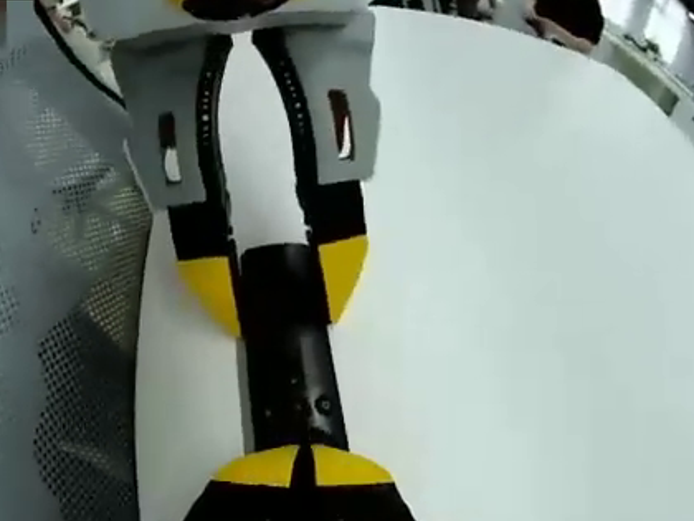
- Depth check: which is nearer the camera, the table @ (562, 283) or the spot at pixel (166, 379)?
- the spot at pixel (166, 379)
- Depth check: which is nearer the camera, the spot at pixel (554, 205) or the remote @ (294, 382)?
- the remote @ (294, 382)
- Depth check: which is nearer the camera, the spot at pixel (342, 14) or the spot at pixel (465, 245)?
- the spot at pixel (342, 14)
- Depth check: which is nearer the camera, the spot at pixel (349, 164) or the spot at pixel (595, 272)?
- the spot at pixel (349, 164)
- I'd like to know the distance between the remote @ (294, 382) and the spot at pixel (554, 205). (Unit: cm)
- 24.1 cm
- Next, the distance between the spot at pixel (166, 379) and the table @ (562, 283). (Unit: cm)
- 24.4 cm
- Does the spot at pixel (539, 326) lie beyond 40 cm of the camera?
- no
